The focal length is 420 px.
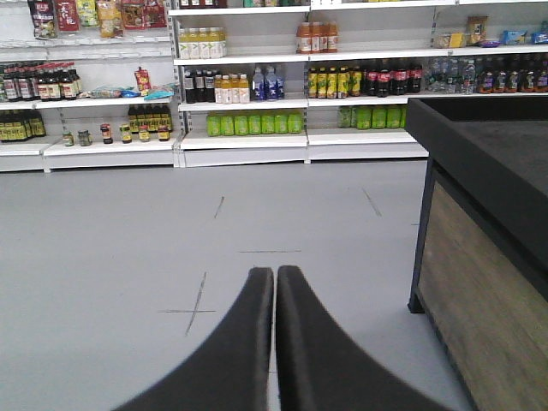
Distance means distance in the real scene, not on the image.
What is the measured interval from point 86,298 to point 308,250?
922 millimetres

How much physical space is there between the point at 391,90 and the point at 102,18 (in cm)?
201.9

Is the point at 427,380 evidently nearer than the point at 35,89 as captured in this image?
Yes

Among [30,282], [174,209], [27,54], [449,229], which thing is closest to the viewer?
[449,229]

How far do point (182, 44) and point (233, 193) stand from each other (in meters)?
1.031

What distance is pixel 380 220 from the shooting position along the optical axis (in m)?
2.142

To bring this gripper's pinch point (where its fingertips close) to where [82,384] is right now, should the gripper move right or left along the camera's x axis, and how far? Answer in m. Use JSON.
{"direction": "left", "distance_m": 0.556}

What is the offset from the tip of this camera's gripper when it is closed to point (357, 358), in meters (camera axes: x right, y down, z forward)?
(0.015, -0.001, -0.045)

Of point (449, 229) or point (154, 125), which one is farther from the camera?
point (154, 125)

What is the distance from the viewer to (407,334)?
1404mm

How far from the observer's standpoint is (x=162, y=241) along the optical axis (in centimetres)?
202.3

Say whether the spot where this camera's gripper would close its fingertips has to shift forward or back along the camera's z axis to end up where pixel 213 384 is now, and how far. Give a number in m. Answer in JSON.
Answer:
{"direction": "back", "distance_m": 0.056}

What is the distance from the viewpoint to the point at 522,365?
2.679 ft

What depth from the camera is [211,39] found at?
2695 mm

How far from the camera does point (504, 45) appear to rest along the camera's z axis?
108.38 inches

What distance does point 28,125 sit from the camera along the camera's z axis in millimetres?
3122

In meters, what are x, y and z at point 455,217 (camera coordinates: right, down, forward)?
(0.483, 0.066, 1.124)

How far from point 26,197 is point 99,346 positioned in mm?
1549

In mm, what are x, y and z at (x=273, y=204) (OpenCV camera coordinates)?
(6, 64, 2361)

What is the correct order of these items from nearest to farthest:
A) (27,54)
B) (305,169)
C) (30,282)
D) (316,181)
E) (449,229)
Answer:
1. (449,229)
2. (30,282)
3. (316,181)
4. (305,169)
5. (27,54)

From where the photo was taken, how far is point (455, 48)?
276.5 centimetres

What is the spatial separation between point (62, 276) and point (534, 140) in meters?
1.754

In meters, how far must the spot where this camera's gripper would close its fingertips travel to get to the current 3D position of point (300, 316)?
0.032

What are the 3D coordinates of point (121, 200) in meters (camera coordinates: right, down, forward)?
(-0.875, 0.046, 2.465)

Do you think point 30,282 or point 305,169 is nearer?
point 30,282

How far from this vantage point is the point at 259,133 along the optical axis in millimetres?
3058

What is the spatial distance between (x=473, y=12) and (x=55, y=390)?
316.3 cm
